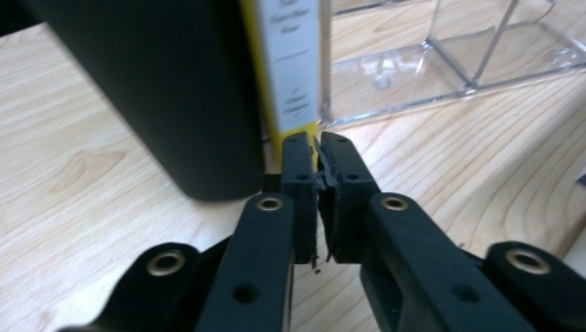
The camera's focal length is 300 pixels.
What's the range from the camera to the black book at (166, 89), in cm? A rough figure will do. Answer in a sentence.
Seen from the camera, the black book at (166, 89) lies at a depth of 8 cm.
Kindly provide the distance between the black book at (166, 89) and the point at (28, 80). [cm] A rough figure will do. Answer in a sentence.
From the black book at (166, 89) to the point at (28, 80) it is 19 cm.
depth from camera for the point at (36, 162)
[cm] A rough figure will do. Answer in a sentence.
From where the picture was taken, the point at (36, 162) is about 16 cm away.
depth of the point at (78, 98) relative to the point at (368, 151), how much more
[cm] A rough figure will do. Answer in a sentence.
From the viewpoint, the point at (78, 98) is farther than the point at (368, 151) by approximately 4 cm.
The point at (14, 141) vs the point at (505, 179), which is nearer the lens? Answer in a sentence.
In the comparison between the point at (14, 141) and the point at (505, 179), the closer to the camera is the point at (505, 179).
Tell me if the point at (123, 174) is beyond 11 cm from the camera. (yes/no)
Yes.
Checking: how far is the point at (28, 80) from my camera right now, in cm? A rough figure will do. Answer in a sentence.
The point at (28, 80) lies at roughly 20 cm from the camera.
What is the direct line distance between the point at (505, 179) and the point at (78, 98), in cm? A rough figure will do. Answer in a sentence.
In the real scene, the point at (505, 179) and the point at (78, 98) are separated by 24 cm, point to point.
